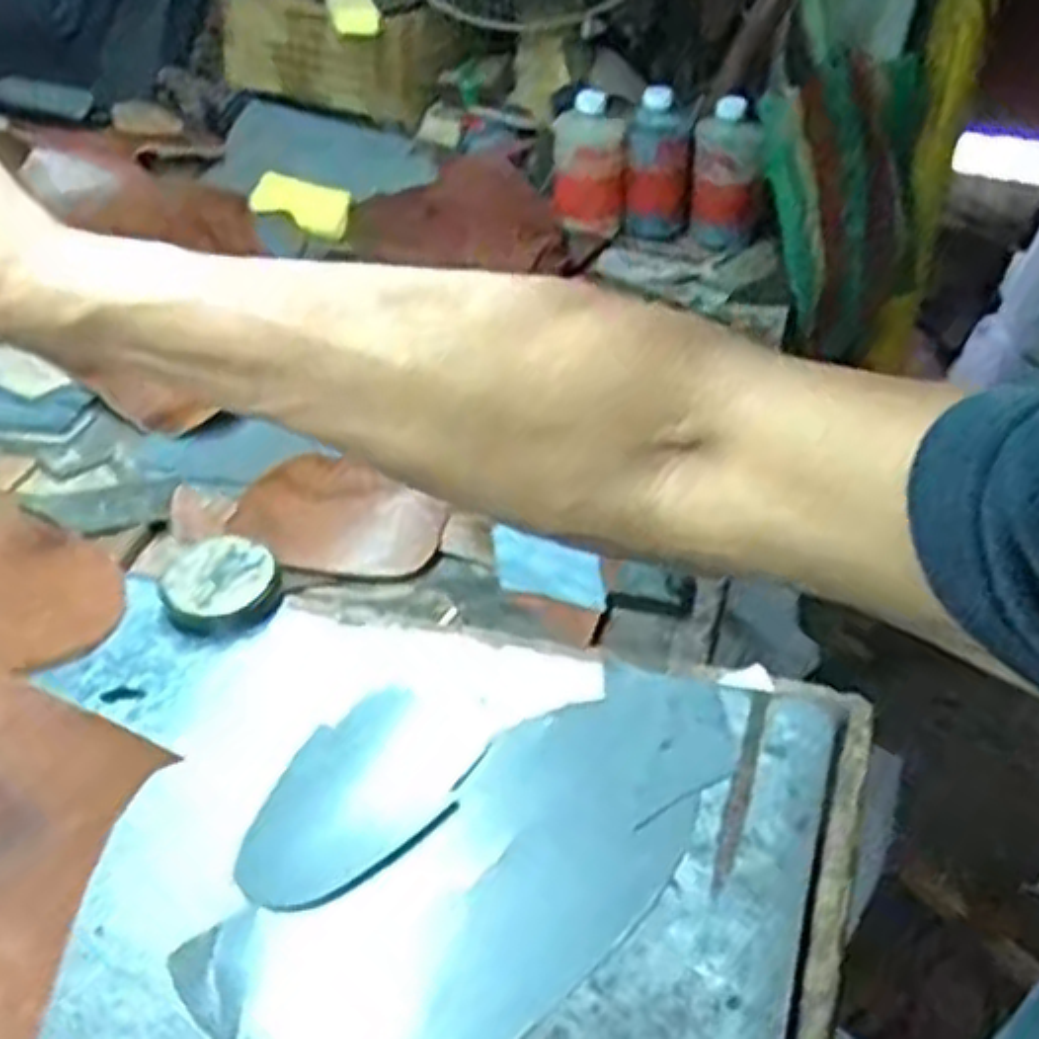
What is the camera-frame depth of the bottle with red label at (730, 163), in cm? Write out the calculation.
Edge pixels: (732, 94), (722, 250)
True size parallel to the image plane ~ 16.9 cm
Size in the image = sqrt((732 - 722)**2 + (250 - 94)**2) = 156 px
Focal length ~ 1210 px
Distance = focal length * true size / size in the image = 1210 * 16.9 / 156 = 131.1 cm
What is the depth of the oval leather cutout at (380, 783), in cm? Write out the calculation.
Edge pixels: (243, 896), (479, 700)
True size parallel to the image plane ~ 18.4 cm
Size in the image = sqrt((479 - 243)**2 + (896 - 700)**2) = 307 px
Distance = focal length * true size / size in the image = 1210 * 18.4 / 307 = 72.5 cm
